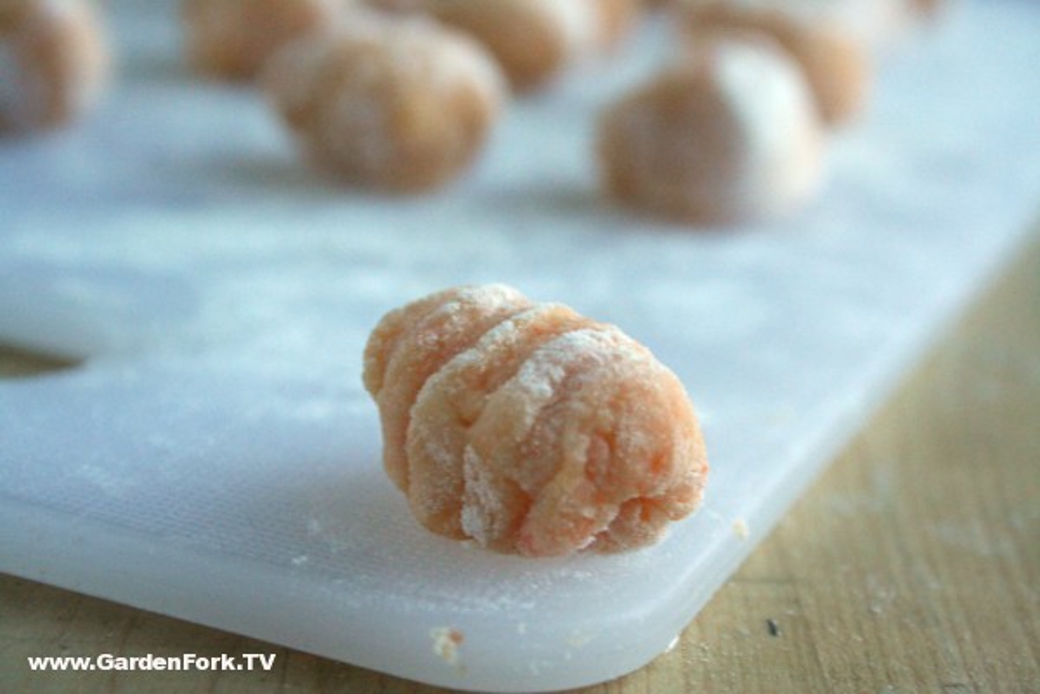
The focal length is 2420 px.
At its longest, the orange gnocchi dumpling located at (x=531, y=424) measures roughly 2.8 centimeters.
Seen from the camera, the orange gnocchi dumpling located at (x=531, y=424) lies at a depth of 18.2 centimeters.
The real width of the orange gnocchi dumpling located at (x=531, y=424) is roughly 1.9 centimeters.
